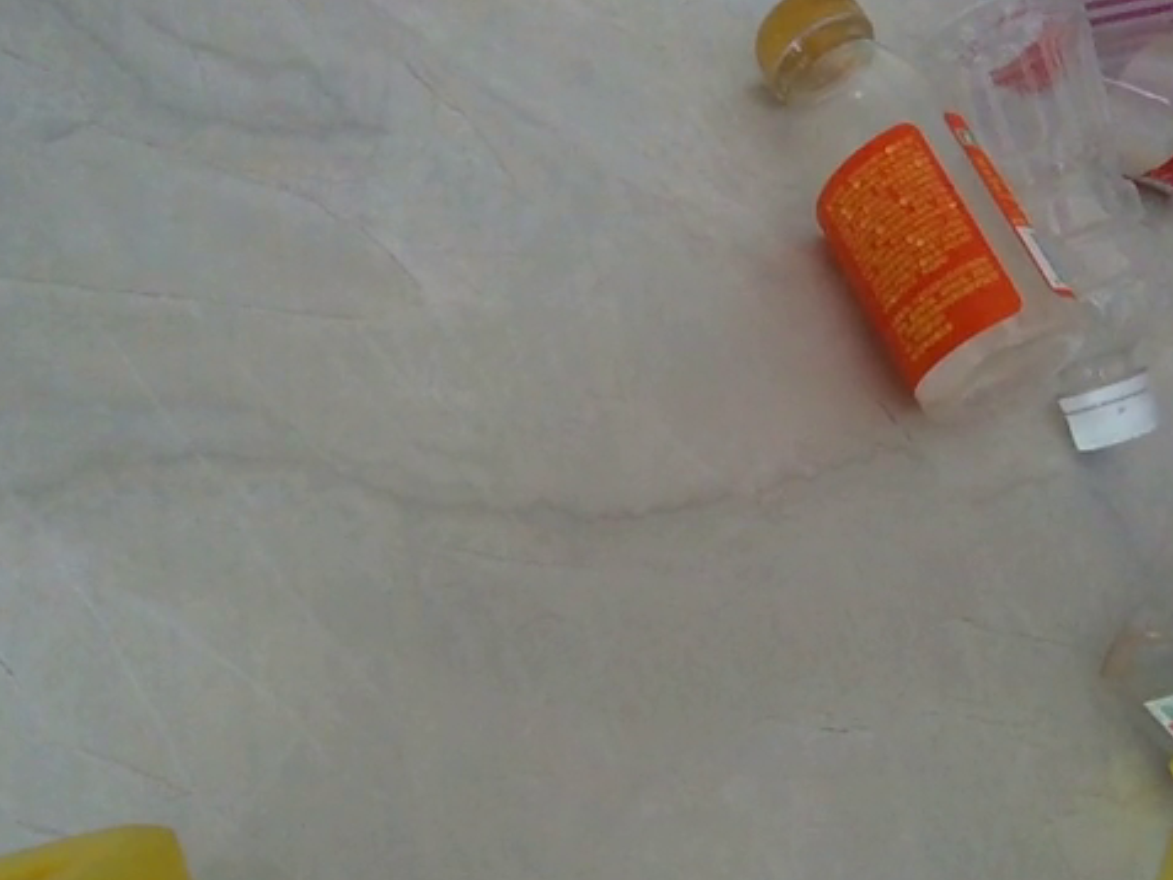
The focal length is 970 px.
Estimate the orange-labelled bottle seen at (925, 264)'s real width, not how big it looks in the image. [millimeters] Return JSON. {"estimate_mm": 56}
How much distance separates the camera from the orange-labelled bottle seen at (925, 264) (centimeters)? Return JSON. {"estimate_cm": 29.9}
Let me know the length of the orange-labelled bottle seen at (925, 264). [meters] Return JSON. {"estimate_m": 0.160}
